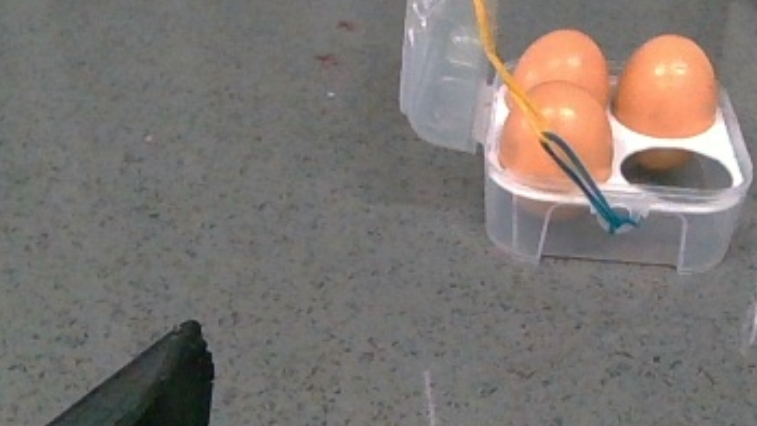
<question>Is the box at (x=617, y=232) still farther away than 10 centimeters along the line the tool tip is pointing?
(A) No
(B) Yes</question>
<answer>B</answer>
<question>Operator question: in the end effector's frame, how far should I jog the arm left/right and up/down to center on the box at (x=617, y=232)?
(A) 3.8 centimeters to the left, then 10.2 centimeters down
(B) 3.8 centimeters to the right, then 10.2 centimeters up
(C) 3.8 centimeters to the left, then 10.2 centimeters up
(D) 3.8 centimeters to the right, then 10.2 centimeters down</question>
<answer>D</answer>
